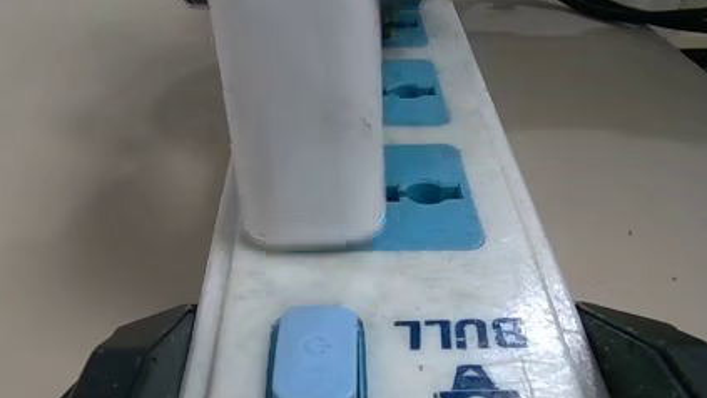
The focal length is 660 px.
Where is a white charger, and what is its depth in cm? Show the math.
Pixel: (291, 77)
Edge pixels: (219, 65), (381, 58)
Apparent size = √((381 − 219)² + (65 − 58)²) = 162 px
True size ≈ 2.1 cm
Distance = focal length × true size ÷ apparent size = 660 × 2.1 ÷ 162 = 8.6 cm
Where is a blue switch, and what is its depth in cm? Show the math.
Pixel: (313, 367)
Edge pixels: (268, 367), (363, 367)
Apparent size = 363 − 268 = 95 px
True size ≈ 1.2 cm
Distance = focal length × true size ÷ apparent size = 660 × 1.2 ÷ 95 = 8.3 cm
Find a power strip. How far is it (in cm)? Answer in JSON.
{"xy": [398, 377], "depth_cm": 8.7}
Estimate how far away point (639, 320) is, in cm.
9.1
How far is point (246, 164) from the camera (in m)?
0.094
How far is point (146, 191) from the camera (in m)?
0.166
